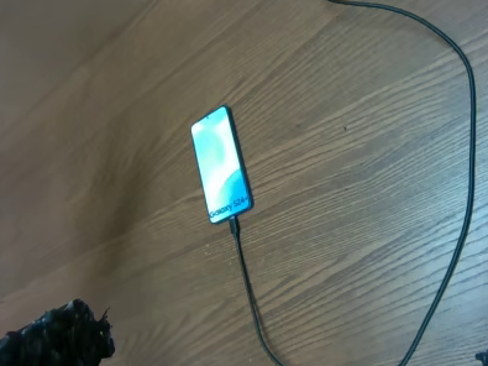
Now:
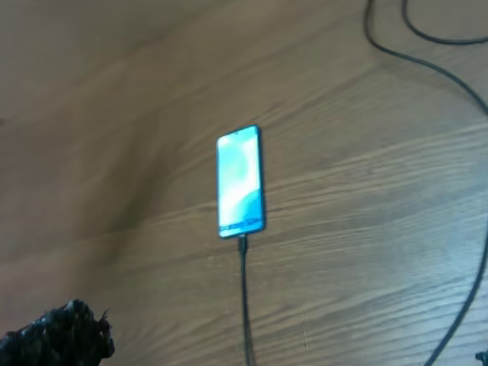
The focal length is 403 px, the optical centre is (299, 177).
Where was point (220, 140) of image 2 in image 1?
[193, 127]
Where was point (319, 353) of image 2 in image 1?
[328, 316]
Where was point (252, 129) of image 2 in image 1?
[222, 110]
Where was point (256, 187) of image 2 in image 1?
[237, 167]
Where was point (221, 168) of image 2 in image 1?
[200, 155]
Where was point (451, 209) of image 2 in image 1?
[431, 149]
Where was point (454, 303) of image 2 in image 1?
[448, 241]
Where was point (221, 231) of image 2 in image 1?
[212, 218]
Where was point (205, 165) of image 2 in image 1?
[183, 155]
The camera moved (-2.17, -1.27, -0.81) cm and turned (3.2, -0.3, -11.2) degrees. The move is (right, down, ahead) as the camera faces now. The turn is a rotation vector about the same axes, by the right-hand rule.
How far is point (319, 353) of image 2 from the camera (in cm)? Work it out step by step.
Match in image 1: (328, 316)
Lens distortion: small
Without the rotation = (328, 316) rotated by (-3.2, 0.3, 11.2) degrees = (300, 345)
Parallax in x = 300 − 319 = -19 px
Pixels from centre = 300 − 299 = 1 px
Depth = (focal length × move right − pixels from centre × move ahead) / parallax = (403 × (-2.17) − 1 × (-0.81)) / (-19) = (-874.51 − (-0.81)) / (-19) = -873.7 / (-19) = 46.0 cm
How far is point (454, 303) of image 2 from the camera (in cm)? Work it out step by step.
Match in image 1: (448, 241)
Lens distortion: small
Without the rotation = (448, 241) rotated by (-3.2, 0.3, 11.2) degrees = (435, 293)
Parallax in x = 435 − 454 = -19 px
Pixels from centre = 435 − 299 = 136 px
Depth = (focal length × move right − pixels from centre × move ahead) / parallax = (403 × (-2.17) − 136 × (-0.81)) / (-19) = (-874.51 − (-110.16)) / (-19) = -764.35 / (-19) = 40.2 cm
